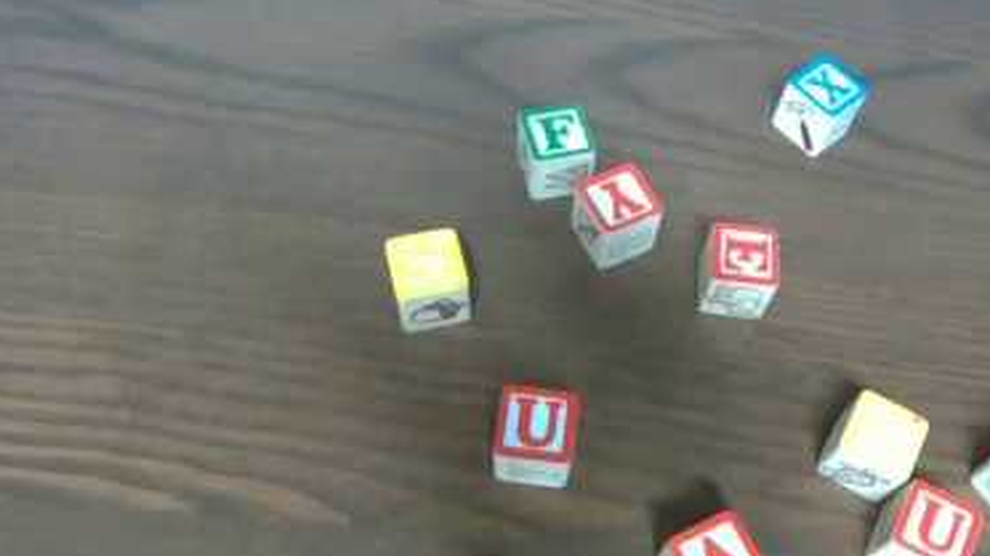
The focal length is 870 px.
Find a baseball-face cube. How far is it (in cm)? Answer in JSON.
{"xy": [621, 211], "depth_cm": 38.1}
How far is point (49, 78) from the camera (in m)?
0.420
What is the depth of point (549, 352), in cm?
38.2
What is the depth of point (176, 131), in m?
0.413
